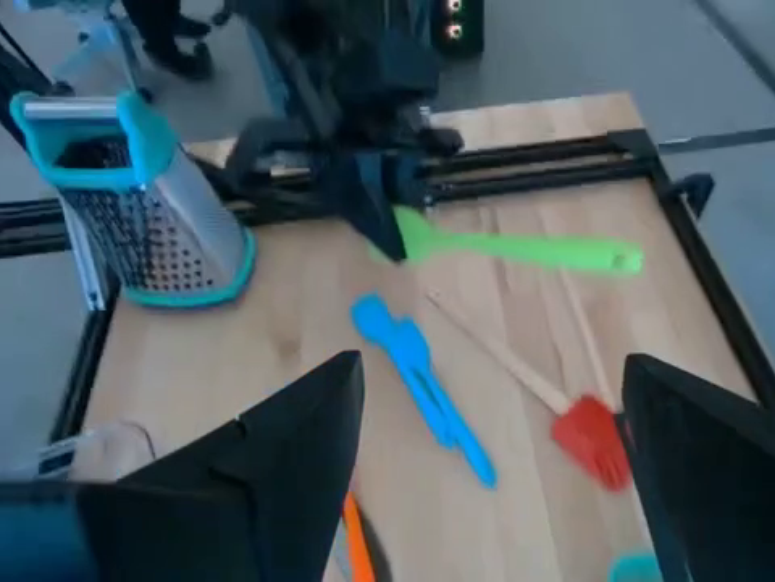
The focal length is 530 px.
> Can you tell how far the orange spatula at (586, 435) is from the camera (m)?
0.522 m
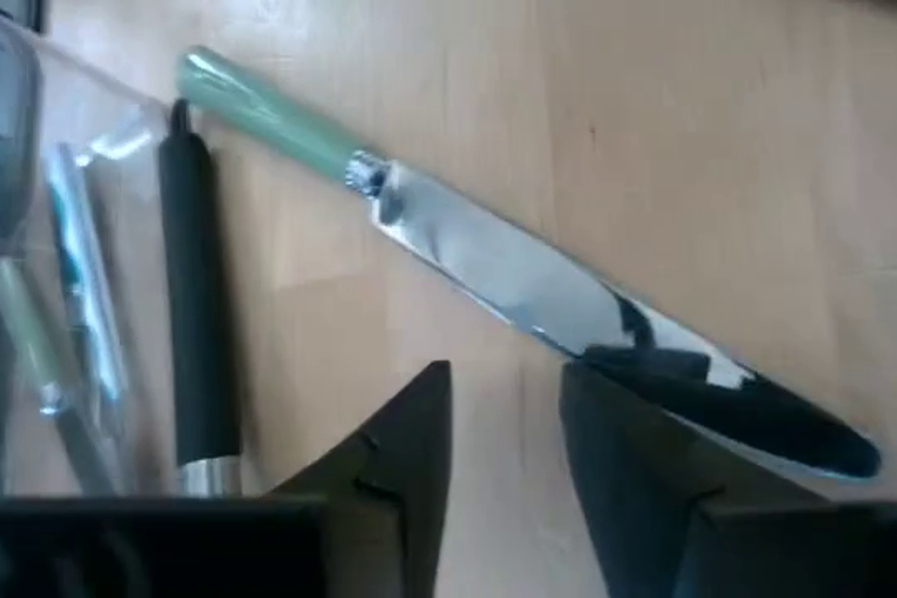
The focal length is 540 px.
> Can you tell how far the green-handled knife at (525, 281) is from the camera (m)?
0.119 m
